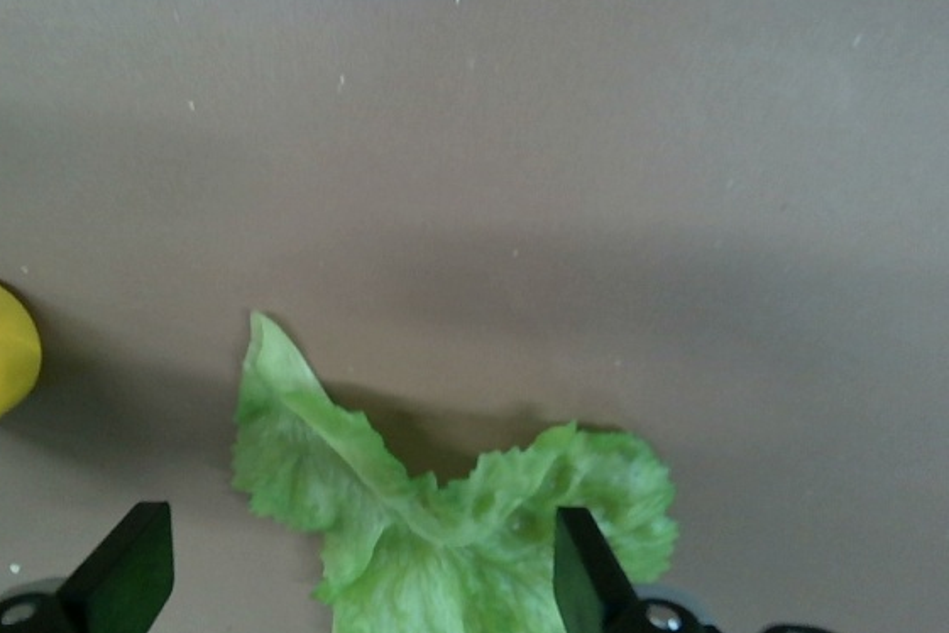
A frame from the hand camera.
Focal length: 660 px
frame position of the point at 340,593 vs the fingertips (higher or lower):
lower
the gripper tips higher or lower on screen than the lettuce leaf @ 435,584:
higher
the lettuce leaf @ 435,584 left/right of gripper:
right
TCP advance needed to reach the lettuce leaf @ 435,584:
0.046 m
